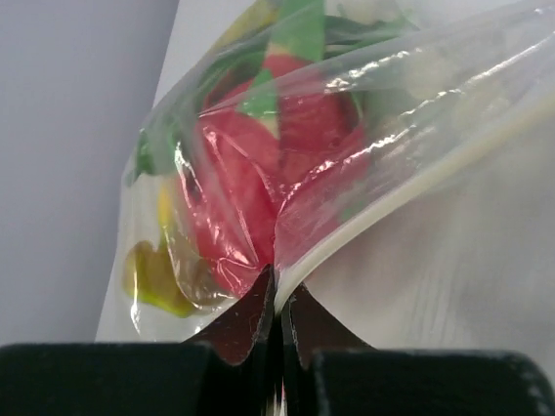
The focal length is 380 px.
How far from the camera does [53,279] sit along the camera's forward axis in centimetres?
55.9

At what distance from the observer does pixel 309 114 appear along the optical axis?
0.17 meters

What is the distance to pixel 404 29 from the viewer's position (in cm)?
19.9

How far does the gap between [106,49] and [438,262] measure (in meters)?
0.57

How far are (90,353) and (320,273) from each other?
19.6 cm

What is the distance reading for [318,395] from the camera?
0.104 feet

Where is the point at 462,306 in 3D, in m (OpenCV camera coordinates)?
(0.080, 0.042, 0.160)

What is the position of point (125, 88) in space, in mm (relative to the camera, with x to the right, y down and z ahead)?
(-229, -180, 588)

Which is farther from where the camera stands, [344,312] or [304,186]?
[344,312]

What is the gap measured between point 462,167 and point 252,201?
93mm

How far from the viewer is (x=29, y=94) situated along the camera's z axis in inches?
20.37

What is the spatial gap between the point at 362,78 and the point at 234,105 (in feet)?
0.20

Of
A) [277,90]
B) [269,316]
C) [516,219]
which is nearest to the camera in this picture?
[269,316]

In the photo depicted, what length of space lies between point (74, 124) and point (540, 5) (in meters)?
0.56

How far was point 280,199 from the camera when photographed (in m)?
0.16

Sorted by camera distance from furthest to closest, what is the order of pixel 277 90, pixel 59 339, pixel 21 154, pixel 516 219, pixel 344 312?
pixel 59 339 → pixel 21 154 → pixel 344 312 → pixel 277 90 → pixel 516 219

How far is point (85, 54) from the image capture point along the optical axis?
1.805 feet

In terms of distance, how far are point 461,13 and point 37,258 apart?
22.93 inches

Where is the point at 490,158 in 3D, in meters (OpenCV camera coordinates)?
(0.092, -0.021, 0.162)

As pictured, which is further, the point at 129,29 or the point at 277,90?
the point at 129,29

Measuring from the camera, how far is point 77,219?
0.57 m

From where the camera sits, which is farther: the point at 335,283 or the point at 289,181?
the point at 335,283

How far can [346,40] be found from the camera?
0.19 m
